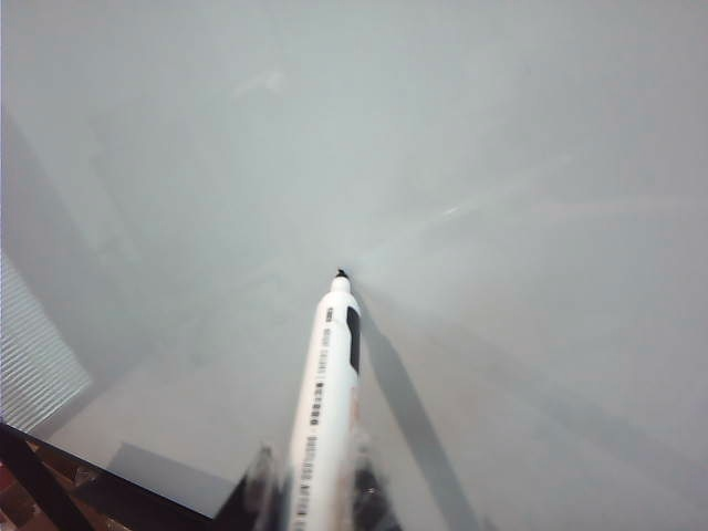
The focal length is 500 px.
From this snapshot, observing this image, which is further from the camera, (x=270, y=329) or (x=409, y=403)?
(x=270, y=329)

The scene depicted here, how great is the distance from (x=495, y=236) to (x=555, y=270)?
0.063ft

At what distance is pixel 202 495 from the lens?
0.39 metres

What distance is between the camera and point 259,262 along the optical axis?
21.8 cm

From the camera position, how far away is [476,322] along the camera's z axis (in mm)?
165

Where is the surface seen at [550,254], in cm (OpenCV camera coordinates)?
(5.3, -0.2, 14.0)

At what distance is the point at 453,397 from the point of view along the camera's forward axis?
190 millimetres

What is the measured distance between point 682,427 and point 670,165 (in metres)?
0.08

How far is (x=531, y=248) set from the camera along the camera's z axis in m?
0.14

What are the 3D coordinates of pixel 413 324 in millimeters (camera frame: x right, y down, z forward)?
(19, 22, 182)

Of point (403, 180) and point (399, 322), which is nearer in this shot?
point (403, 180)

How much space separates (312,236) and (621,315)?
0.11 meters

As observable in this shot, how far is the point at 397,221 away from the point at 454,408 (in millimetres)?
78

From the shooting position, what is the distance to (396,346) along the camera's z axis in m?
0.19

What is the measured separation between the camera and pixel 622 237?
0.418 ft

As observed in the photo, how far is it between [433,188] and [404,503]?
168 mm

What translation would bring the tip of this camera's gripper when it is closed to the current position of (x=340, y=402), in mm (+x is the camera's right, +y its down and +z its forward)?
(4, -6, 18)

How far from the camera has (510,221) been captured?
0.14m

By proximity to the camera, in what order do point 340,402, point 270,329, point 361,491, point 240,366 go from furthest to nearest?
point 240,366 > point 270,329 > point 340,402 > point 361,491

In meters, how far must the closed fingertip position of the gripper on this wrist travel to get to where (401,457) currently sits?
0.14

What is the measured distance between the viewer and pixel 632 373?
143mm

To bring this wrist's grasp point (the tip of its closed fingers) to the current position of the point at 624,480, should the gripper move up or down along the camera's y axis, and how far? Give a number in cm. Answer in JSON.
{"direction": "down", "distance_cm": 3.3}

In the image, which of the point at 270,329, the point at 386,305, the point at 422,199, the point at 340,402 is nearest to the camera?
the point at 340,402

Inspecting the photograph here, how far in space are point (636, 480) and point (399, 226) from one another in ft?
0.36

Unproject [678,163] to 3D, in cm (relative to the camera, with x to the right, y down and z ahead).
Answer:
(7.2, -2.3, 11.5)

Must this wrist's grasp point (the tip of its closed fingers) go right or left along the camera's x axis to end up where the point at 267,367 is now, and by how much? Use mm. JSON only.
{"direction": "left", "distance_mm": 38}
